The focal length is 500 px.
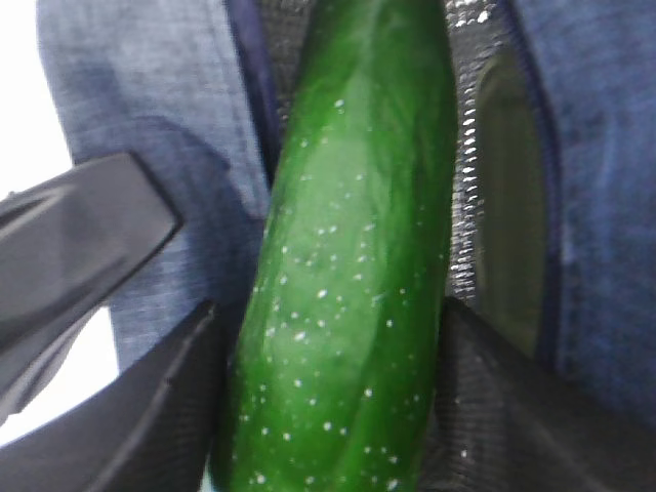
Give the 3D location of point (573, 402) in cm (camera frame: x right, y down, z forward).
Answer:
(3.7, 2.7, 7.7)

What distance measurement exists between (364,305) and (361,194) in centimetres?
2.0

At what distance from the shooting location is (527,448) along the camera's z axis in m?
0.066

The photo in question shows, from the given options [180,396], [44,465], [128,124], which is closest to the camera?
[44,465]

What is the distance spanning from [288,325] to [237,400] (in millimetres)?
19

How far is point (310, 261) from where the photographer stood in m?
0.092

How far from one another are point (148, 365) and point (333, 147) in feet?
0.170

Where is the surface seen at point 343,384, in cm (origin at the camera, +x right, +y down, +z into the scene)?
(0.2, 2.8, 8.8)

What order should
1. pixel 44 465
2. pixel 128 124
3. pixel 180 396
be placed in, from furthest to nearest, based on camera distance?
1. pixel 128 124
2. pixel 180 396
3. pixel 44 465

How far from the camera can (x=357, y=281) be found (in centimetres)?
9.0

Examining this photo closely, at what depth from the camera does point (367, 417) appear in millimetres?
89

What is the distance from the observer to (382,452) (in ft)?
0.298

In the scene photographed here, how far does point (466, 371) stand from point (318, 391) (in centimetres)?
2.6

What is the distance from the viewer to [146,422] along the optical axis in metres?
0.072

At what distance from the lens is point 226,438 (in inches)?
3.80

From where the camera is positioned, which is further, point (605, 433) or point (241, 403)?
point (241, 403)

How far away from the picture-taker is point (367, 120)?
9.4 centimetres

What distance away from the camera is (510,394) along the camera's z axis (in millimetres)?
78

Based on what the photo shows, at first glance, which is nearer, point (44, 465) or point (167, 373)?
point (44, 465)

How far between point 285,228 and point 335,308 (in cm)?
1.8

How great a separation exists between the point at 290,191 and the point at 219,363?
0.038 m

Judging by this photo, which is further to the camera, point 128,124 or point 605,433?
point 128,124

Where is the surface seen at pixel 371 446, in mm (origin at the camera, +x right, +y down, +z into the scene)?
(7, 39, 90)
